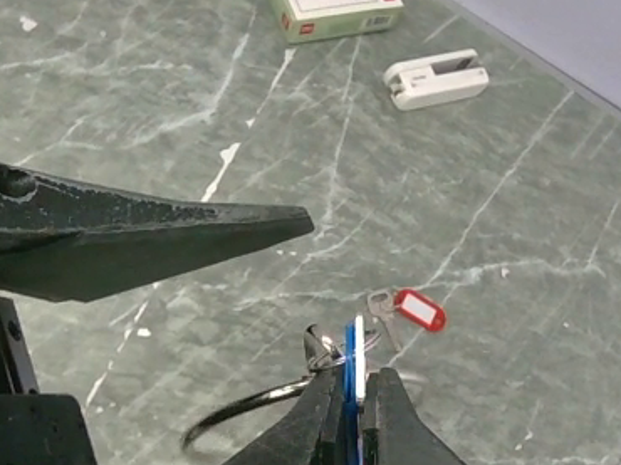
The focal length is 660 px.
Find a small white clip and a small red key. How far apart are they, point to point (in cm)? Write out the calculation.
Small white clip: at (445, 78), depth ≈ 61.4 cm
Small red key: at (418, 308), depth ≈ 55.2 cm
Offset across the image ≈ 21.5 cm
Depth offset = 61.4 - 55.2 = 6.2 cm
Total distance = √(offset across the image² + depth offset²) = √(21.5² + 6.2²) = 22.4 cm
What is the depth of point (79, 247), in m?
0.145
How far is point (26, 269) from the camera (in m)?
0.146
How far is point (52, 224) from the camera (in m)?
0.137
